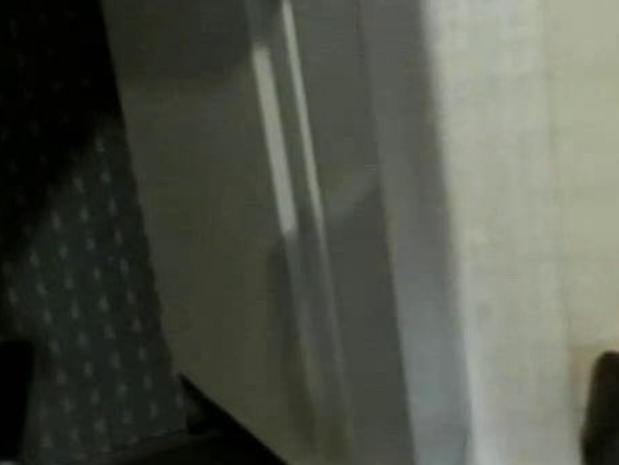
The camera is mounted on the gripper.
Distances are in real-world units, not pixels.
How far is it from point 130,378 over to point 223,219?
About 32.9 centimeters.
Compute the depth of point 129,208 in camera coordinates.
About 89.6 centimeters.
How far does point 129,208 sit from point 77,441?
About 22.4 centimeters.
